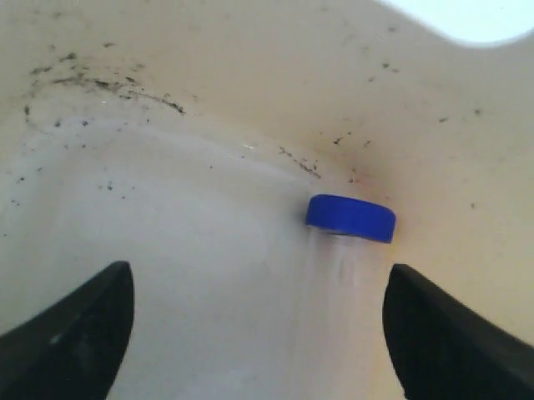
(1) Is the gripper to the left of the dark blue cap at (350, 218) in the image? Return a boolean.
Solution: True
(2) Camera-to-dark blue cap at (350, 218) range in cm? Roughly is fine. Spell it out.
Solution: Fifteen centimetres.
